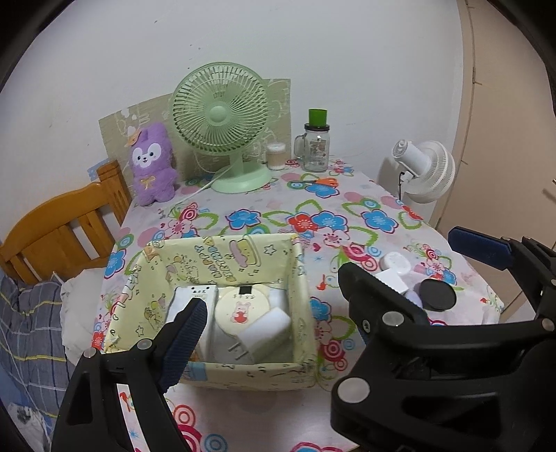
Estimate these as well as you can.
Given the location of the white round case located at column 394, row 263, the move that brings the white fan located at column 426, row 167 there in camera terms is 400 millimetres to the left, 334 millimetres down and 362 millimetres back.
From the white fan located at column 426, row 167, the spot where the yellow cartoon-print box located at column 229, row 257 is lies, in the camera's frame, 645 millimetres to the left, 320 millimetres down and 411 millimetres back.
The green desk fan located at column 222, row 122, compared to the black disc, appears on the left side in the image.
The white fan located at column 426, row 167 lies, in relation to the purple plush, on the right side of it in the image.
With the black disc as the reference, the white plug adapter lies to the left in the picture.
